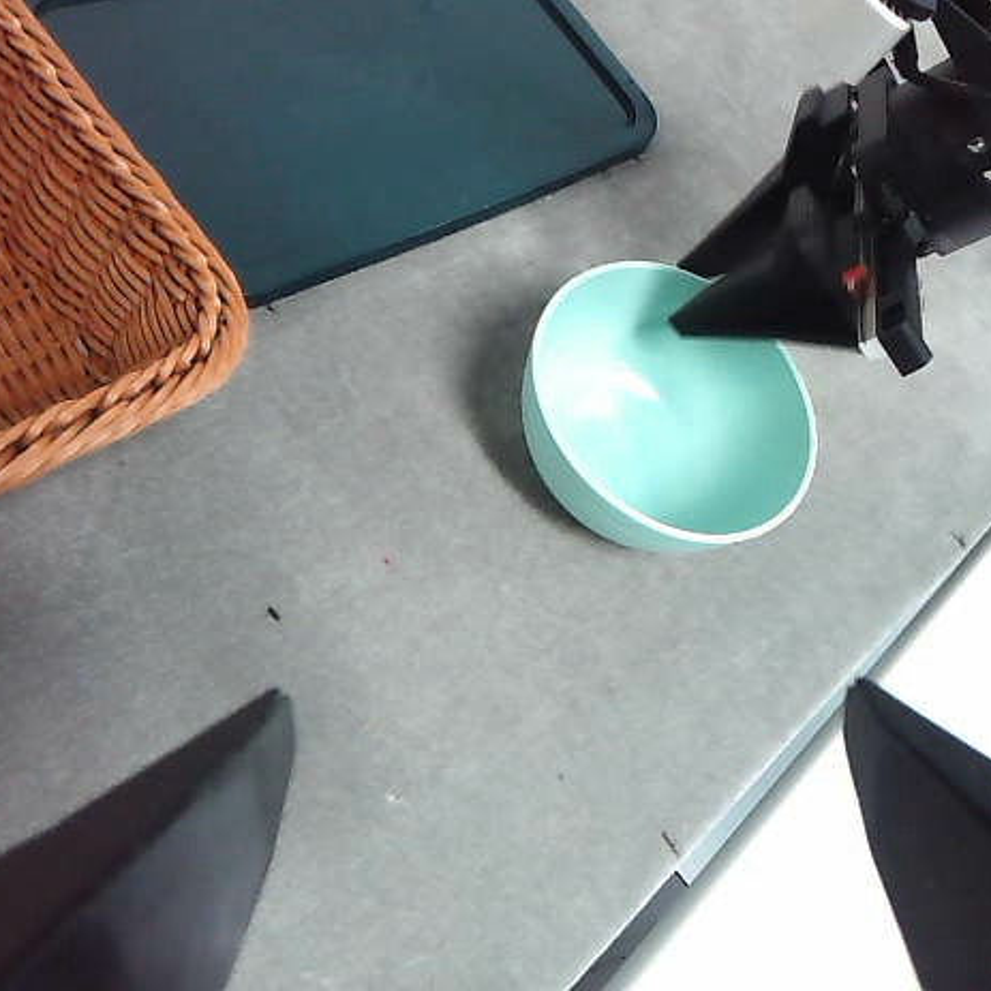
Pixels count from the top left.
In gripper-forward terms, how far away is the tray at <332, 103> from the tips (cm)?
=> The tray at <332, 103>: 35.5 cm.
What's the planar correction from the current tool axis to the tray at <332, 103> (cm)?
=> Adjust 10.6 cm left and 7.5 cm up.
